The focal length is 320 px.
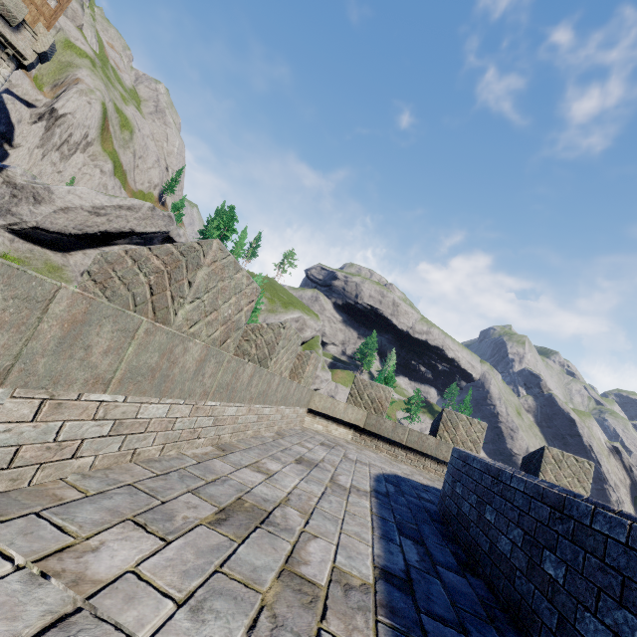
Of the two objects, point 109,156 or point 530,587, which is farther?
point 109,156

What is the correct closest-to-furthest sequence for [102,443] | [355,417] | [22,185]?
[102,443]
[355,417]
[22,185]

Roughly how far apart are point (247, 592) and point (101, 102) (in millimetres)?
71689

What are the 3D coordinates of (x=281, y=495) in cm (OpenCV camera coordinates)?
(-35, 168, 303)

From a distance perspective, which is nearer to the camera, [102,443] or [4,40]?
[102,443]

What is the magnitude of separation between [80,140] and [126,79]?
127 ft

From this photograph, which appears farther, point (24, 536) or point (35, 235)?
point (35, 235)

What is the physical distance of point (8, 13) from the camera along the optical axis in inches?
888

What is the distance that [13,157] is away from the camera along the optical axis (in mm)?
43438

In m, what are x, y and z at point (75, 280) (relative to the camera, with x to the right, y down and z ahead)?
(-26.00, -4.09, 34.03)

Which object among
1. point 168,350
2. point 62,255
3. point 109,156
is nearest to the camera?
point 168,350

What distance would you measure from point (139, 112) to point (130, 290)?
290ft

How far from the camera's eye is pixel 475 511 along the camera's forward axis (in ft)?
11.5

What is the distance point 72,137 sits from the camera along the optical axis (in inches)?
1901

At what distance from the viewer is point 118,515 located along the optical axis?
1.75 metres

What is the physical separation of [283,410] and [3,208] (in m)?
39.8

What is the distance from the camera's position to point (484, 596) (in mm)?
2555

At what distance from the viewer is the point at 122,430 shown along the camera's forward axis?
2.28 m

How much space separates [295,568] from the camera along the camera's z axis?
6.40ft

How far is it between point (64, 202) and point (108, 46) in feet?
230

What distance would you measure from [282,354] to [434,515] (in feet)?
11.6

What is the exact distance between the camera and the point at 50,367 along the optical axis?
1.62m

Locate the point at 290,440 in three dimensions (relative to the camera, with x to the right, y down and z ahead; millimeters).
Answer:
(-539, 2315, 6047)
